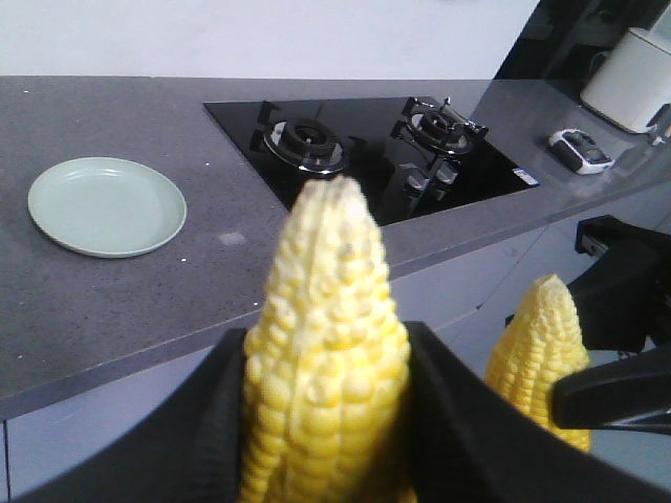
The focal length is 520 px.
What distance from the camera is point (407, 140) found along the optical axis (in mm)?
1180

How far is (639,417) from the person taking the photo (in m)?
0.21

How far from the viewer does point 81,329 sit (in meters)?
0.57

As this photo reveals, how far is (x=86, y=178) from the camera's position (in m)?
0.73

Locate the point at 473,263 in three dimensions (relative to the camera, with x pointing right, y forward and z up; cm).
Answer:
(29.7, 101.5, -6.6)

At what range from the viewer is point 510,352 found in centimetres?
21.9

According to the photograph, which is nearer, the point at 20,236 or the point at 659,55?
the point at 20,236

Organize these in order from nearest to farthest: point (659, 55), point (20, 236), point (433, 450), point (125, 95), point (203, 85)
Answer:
point (433, 450), point (20, 236), point (125, 95), point (203, 85), point (659, 55)

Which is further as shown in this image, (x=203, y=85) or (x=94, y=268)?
(x=203, y=85)

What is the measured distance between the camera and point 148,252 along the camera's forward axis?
0.66m

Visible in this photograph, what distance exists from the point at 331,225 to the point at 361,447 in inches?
1.63

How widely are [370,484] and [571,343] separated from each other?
14.2cm

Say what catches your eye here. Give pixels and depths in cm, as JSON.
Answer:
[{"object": "green plate", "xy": [108, 205], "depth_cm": 71.0}, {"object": "yellow corn cob", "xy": [327, 315], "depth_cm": 9.3}]

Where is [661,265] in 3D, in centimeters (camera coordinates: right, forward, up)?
(16.1, 24.7, -1.7)

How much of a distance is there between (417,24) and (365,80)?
202 millimetres

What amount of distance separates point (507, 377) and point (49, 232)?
0.58 meters

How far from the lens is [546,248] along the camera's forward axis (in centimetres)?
121.2

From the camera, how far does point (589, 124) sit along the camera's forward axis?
1.72m
